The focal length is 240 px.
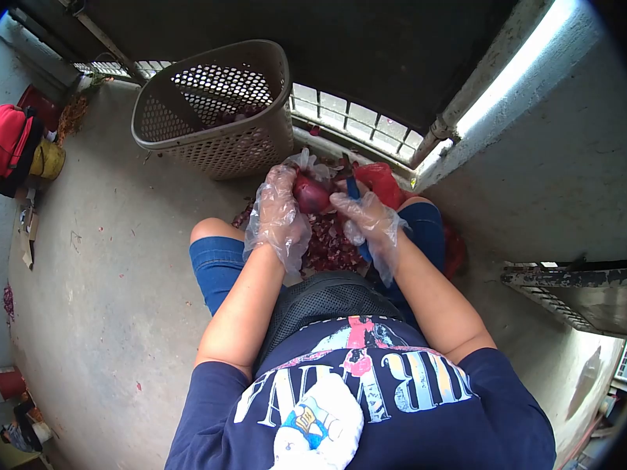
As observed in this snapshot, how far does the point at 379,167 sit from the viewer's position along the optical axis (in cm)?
68.4

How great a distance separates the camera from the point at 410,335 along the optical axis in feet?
0.970

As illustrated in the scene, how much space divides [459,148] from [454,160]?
35 millimetres

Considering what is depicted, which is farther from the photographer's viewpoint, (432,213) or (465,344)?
(432,213)

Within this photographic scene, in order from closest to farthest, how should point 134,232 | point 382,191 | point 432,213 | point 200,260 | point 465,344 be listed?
point 465,344 → point 200,260 → point 432,213 → point 382,191 → point 134,232

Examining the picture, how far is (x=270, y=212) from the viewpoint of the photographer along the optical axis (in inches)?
11.86

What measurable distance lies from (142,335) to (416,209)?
44.94 inches

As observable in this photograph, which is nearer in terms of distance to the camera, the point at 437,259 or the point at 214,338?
the point at 214,338

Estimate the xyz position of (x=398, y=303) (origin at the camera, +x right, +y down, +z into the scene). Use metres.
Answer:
(0.142, 0.112, 0.370)

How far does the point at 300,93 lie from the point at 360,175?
504mm

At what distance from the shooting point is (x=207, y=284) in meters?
0.402

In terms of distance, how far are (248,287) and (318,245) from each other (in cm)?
48.7

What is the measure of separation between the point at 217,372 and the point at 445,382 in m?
0.256

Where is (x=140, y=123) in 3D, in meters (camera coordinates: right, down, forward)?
(-0.473, -0.316, 0.486)

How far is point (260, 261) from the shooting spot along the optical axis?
300 mm

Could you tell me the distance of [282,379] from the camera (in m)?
0.207

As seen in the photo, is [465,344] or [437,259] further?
[437,259]

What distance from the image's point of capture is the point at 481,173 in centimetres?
43.7

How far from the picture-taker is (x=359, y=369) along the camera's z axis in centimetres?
21.2

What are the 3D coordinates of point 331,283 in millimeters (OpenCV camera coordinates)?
(27, 70, 348)

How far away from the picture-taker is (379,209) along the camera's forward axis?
0.321 m

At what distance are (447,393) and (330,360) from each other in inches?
4.99

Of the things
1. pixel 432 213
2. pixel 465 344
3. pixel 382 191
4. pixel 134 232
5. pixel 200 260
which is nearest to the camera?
pixel 465 344
